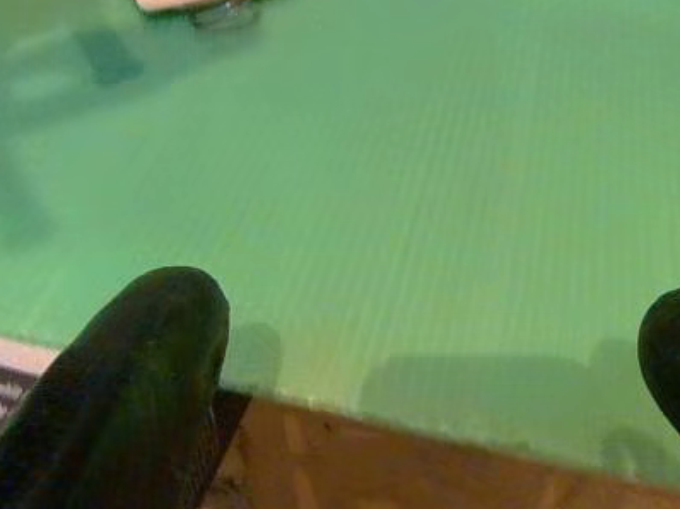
- the spot at pixel (335, 26) distance from lens: 24.2 cm
- camera range to the spot at pixel (398, 339): 15.7 cm
- 3D distance between the spot at pixel (303, 287) and the spot at pixel (445, 89): 8.9 cm
